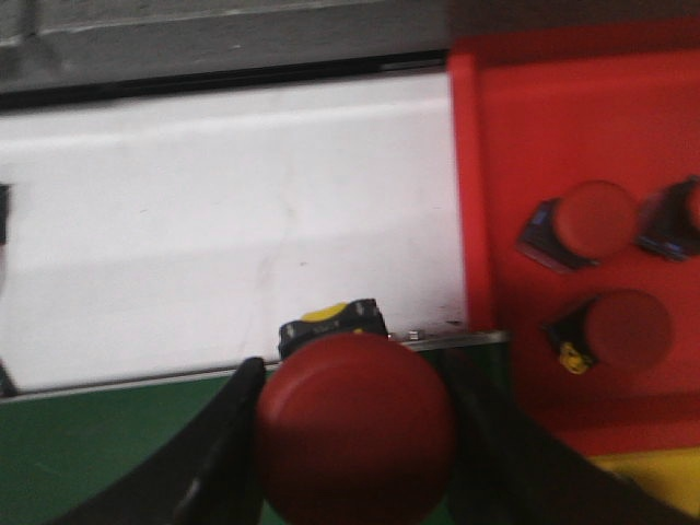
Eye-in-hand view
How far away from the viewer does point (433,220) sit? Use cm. 33.4cm
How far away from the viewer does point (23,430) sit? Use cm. 25.9cm
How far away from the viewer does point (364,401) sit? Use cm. 8.6cm
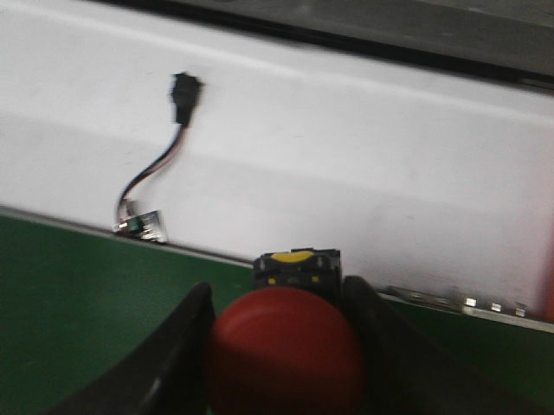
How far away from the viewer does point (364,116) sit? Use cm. 33.2cm
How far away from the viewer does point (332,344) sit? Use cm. 8.5cm
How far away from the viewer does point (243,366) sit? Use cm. 8.4cm
